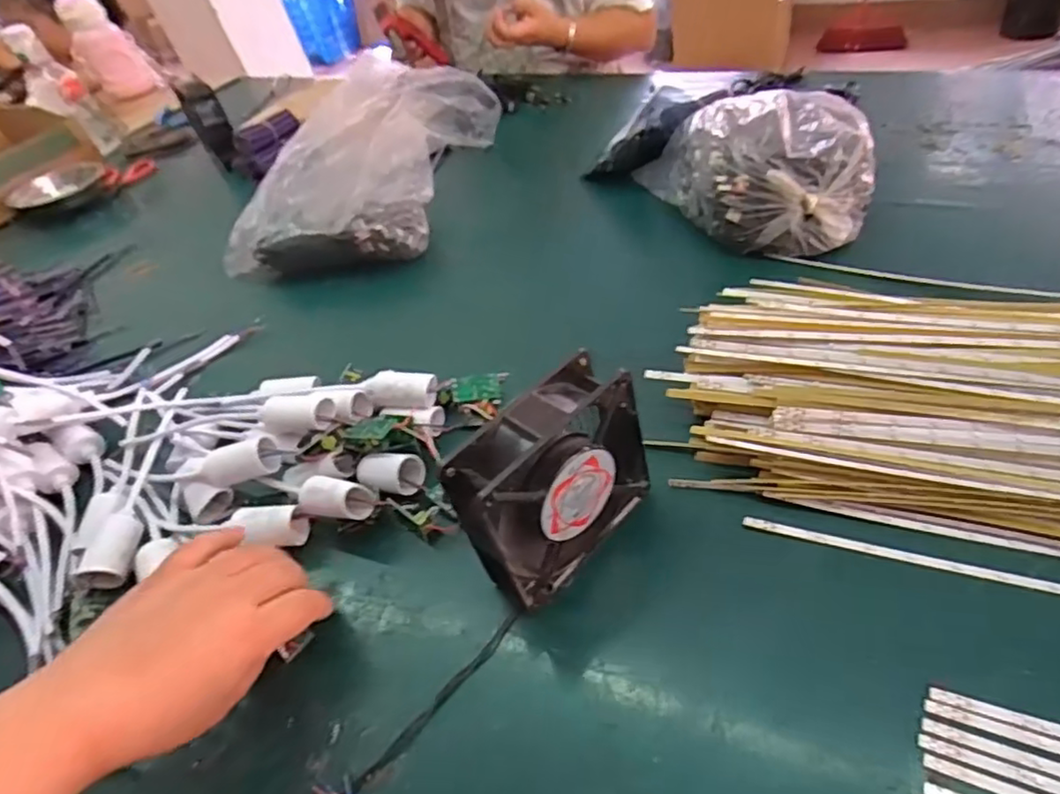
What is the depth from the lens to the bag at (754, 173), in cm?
69.0
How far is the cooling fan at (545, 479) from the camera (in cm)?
40.0
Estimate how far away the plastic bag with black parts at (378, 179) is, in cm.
81.1
